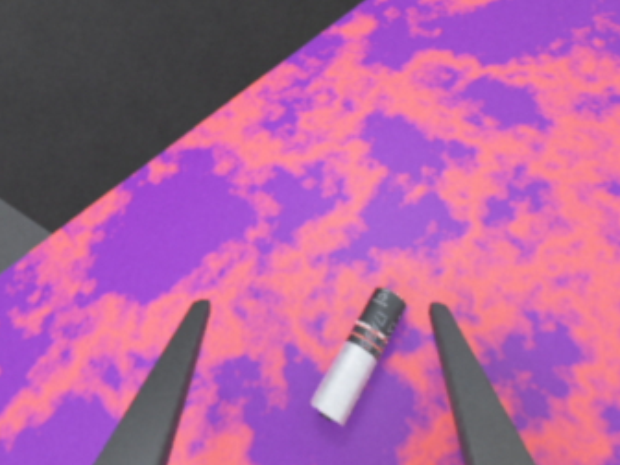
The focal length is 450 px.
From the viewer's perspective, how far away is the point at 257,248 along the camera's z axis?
8.55 inches

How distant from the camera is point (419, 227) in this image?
0.672ft

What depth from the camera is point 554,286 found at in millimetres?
181

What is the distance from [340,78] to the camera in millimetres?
257

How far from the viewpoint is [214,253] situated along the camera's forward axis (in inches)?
8.67

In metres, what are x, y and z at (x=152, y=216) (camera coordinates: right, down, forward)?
(-0.080, -0.009, 0.238)

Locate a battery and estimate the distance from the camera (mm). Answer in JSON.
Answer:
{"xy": [358, 355], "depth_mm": 172}

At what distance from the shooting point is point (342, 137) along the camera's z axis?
237 mm

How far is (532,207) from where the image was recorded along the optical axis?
0.198 m

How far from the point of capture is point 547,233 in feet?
0.629
